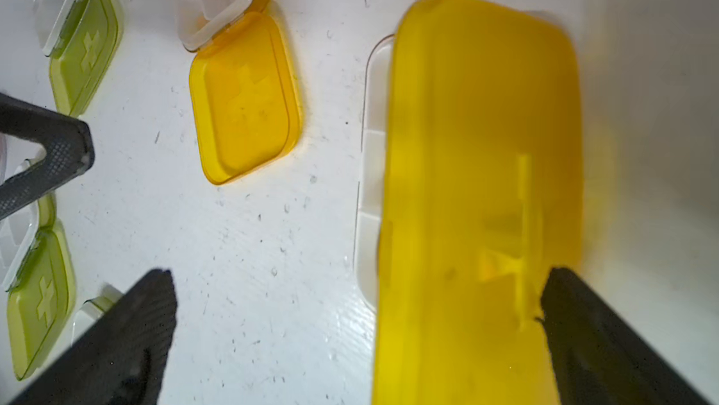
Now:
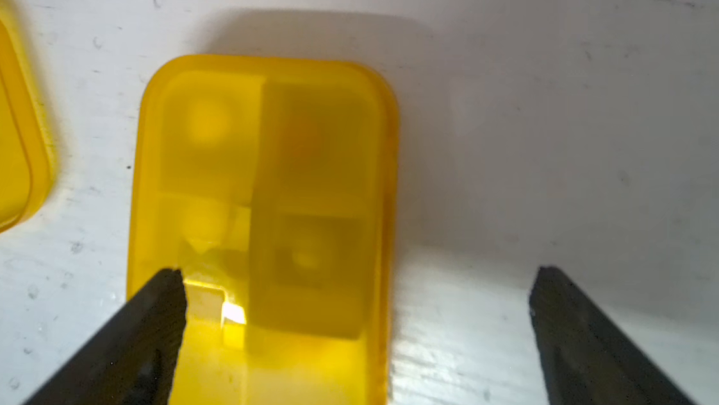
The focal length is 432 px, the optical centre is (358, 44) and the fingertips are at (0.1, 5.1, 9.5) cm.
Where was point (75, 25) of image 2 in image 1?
[317, 24]
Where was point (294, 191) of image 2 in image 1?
[457, 123]
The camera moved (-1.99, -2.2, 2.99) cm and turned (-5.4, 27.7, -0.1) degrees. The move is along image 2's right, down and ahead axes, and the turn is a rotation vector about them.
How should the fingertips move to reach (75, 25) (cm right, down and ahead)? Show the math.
In image 1: (317, 24)
Lens distortion: small
With the camera's turn undone = (317, 24) rotated by (5.4, -27.7, 0.1) degrees = (74, -26)
Shift in y = -26 - 25 = -51 px
Pixels from centre = -26 - 44 = -70 px
Depth = (focal length · move down - pixels from centre · move ahead) / shift = (432 · (-2.2) - (-70) · 2.99) / (-51) = (-950.4 - (-209.3)) / (-51) = -741.1 / (-51) = 14.5 cm
Right of the camera = (x - centre x) · depth / focal length = (75 - 358) · 14.5 / 432 = -9.5 cm
Down from the camera = (y - centre y) · depth / focal length = (25 - 44) · 14.5 / 432 = -0.6 cm
From the fingertips = (right, down, depth) - fingertips = (-9.5, -0.6, 14.5) - (0.1, 5.1, 9.5) = (-9.6, -5.7, 5.0) cm
Between the fingers? no
